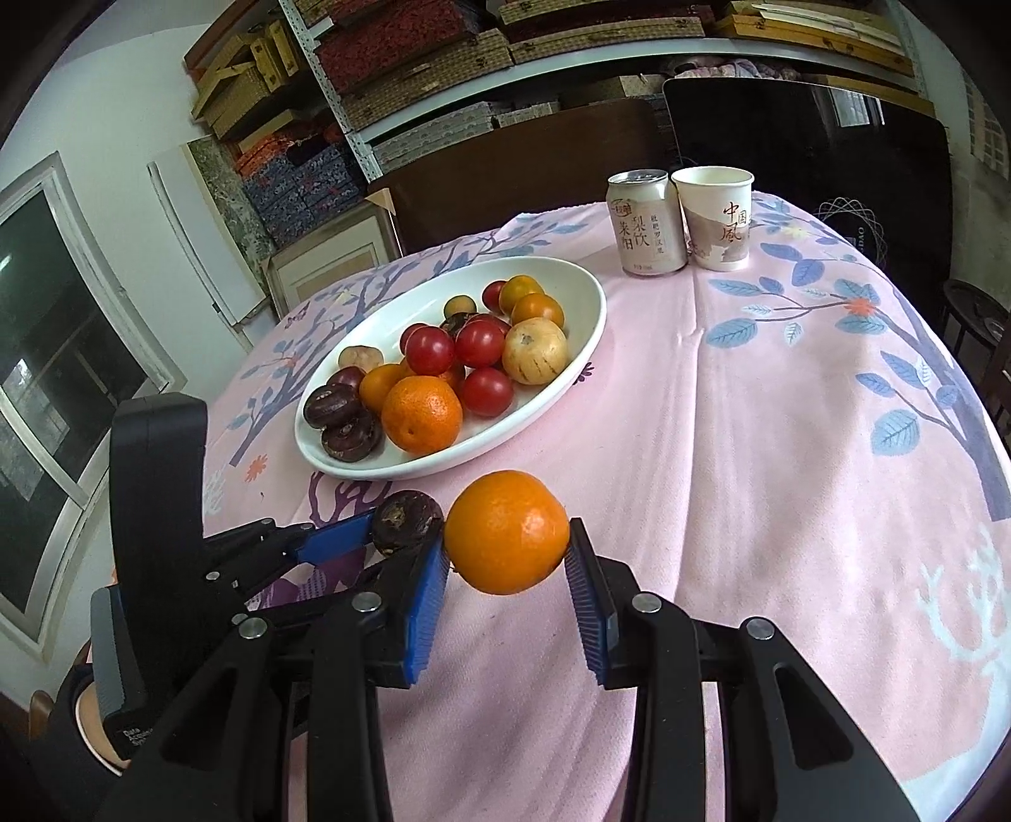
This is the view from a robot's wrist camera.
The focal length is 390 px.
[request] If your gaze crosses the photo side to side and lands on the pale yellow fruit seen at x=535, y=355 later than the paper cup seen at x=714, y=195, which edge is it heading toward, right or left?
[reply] Left
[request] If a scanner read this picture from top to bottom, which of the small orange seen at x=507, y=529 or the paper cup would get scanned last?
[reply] The small orange
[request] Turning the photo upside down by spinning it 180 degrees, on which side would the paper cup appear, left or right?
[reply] Left
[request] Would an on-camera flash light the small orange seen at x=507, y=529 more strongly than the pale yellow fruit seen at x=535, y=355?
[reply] Yes
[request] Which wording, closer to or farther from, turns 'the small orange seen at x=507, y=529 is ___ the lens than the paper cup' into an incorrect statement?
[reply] Farther from
